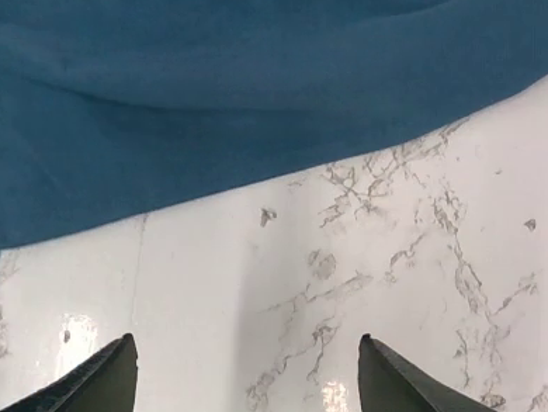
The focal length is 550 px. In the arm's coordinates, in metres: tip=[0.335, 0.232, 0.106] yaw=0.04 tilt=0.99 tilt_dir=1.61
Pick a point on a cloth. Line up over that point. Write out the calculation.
Cloth: at (13, 92)
Where the gripper would land: (248, 350)
Gap right in the image ≈ -0.105 m
Gap up in the image ≈ 0.114 m
Image right, in the arm's axes = (cos(yaw), sin(yaw)) = (cos(0.04), sin(0.04)) = (0.999, 0.040)
Image up, in the arm's axes = (-sin(yaw), cos(yaw)) = (-0.040, 0.999)
Move = gap right × image right + gap up × image up = -0.105 × (0.999, 0.040) + 0.114 × (-0.040, 0.999) = (-0.109, 0.110) m
Goal = tip + move = (0.335, 0.232) + (-0.109, 0.110) = (0.226, 0.342) m
Length of the move = √((-0.109)² + 0.110²) = 0.155 m
Lined up before the move (within 0.02 m)? 0.155 ≥ 0.02, so no
